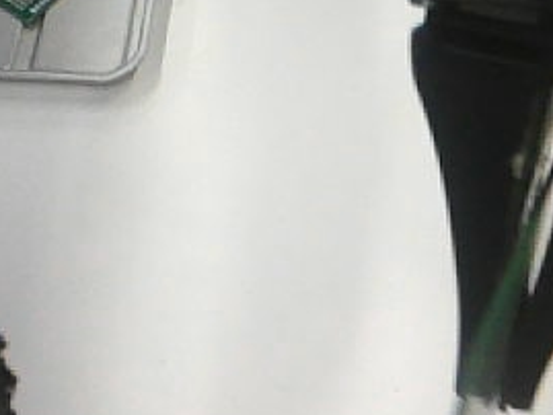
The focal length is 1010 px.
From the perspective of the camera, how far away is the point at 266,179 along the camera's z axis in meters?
0.379

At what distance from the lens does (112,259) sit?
0.364m

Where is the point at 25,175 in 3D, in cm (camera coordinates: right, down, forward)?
(-9.5, -1.2, 38.1)

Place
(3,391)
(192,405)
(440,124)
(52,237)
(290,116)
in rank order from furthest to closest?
1. (290,116)
2. (52,237)
3. (192,405)
4. (440,124)
5. (3,391)

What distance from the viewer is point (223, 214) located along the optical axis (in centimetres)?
37.2

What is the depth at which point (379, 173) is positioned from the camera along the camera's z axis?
0.378 metres

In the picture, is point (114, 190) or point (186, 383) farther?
point (114, 190)

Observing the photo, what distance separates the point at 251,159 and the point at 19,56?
106mm

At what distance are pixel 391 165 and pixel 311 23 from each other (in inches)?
2.96

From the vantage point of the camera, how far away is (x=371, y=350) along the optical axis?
1.130ft

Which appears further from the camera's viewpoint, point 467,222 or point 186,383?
point 186,383

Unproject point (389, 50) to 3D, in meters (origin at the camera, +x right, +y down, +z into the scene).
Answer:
(0.046, -0.064, 0.407)

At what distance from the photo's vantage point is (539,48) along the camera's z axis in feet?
0.496

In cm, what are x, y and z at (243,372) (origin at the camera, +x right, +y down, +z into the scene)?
(-1.1, 5.6, 34.2)

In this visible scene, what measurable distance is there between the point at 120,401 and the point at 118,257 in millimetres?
53

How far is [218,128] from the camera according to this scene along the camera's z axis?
390mm

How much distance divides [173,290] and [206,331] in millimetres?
20

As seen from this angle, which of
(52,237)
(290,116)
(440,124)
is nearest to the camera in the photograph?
(440,124)

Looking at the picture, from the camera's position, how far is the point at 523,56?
152mm

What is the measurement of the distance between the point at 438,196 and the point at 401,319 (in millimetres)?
52

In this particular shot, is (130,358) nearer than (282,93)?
Yes

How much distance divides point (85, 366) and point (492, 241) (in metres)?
0.209

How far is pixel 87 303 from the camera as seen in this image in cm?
35.6
